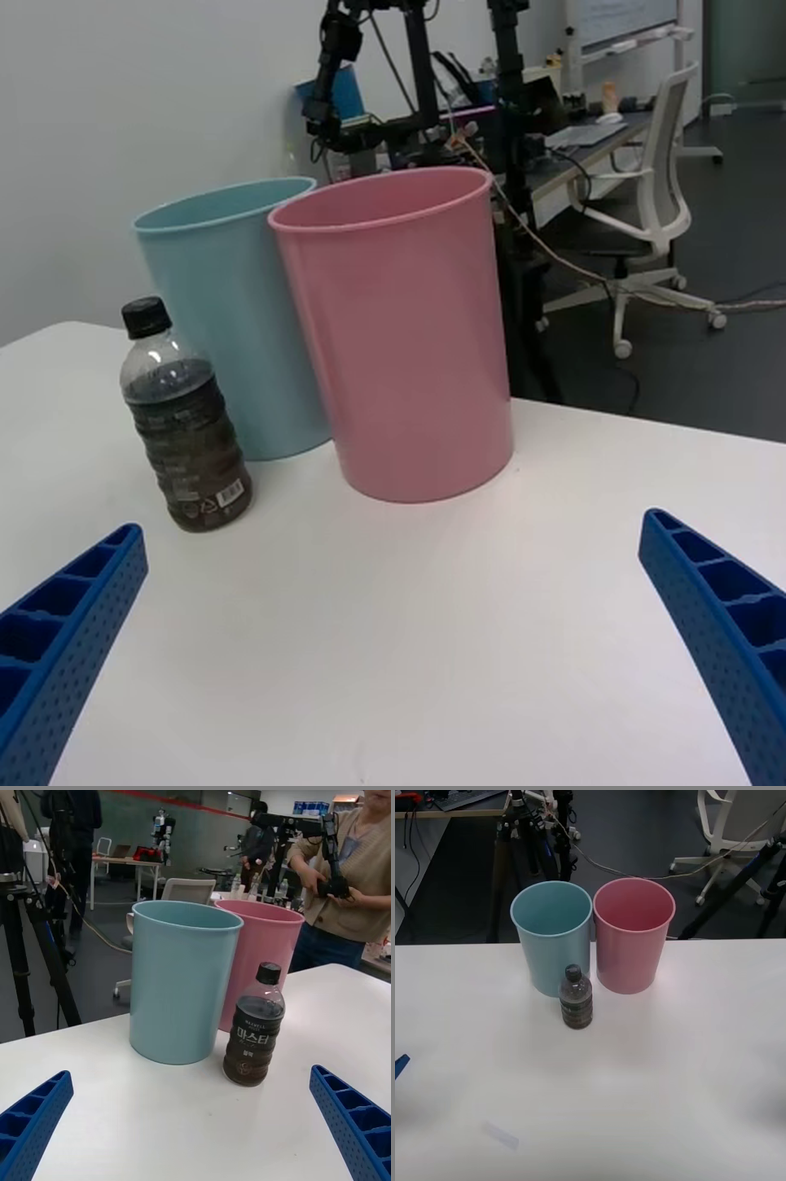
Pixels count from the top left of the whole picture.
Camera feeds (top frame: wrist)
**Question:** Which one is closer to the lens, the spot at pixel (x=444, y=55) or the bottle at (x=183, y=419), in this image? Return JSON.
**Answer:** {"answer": "bottle at (x=183, y=419)"}

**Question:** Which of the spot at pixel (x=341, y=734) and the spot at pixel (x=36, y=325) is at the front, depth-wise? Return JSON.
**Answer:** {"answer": "spot at pixel (x=341, y=734)"}

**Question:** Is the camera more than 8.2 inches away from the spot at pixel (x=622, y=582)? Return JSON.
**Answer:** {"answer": true}

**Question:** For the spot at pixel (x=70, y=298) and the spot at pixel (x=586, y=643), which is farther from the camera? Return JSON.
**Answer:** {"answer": "spot at pixel (x=70, y=298)"}

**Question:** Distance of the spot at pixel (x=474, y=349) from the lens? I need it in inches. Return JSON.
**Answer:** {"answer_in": 18.6}

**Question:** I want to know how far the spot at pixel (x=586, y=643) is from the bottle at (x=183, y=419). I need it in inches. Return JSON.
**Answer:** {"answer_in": 12.0}

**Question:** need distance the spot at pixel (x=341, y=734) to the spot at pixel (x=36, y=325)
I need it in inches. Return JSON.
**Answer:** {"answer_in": 59.7}

